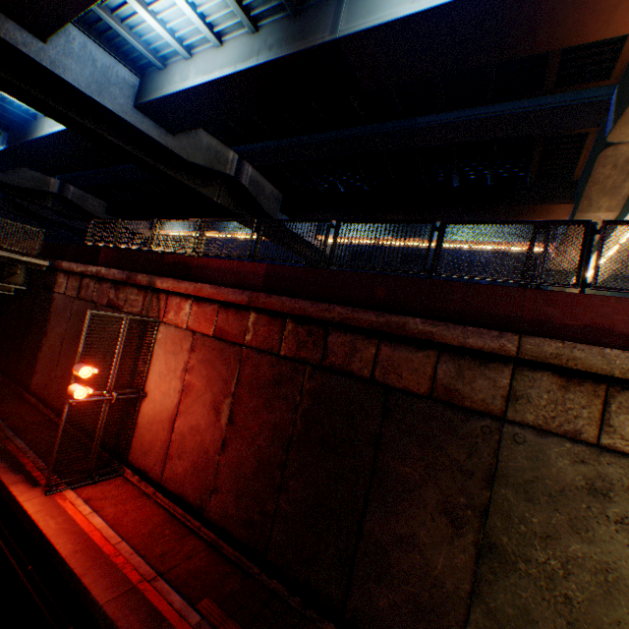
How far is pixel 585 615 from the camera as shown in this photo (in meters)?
4.52

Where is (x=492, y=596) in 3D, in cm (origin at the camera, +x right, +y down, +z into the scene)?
(288, 454, 507)

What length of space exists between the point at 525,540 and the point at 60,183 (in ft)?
148

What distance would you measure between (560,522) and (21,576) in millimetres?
10695

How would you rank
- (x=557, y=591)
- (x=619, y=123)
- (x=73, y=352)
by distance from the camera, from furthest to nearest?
1. (x=73, y=352)
2. (x=619, y=123)
3. (x=557, y=591)

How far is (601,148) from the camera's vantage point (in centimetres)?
1116

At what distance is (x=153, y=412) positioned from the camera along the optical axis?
9.88 metres

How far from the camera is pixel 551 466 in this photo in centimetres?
493

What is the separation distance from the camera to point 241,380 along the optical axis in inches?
327

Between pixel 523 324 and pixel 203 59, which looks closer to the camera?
pixel 523 324

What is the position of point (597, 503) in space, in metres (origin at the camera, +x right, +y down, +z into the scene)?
(4.16, 2.79, 4.63)

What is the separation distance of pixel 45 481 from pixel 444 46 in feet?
53.2

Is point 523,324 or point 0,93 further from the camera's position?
point 0,93

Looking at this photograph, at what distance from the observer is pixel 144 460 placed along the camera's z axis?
9.77 metres

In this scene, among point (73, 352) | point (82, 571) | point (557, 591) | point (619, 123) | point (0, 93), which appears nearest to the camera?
point (557, 591)

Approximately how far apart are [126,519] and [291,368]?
18.8 feet

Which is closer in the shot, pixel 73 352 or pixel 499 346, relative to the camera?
pixel 499 346

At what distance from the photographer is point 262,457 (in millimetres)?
7629

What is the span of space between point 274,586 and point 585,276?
868cm

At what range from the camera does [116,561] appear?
666 cm

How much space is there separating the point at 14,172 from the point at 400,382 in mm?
41549

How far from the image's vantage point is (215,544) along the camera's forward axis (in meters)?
7.72

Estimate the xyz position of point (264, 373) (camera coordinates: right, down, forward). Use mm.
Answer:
(-1255, 1504, 7953)
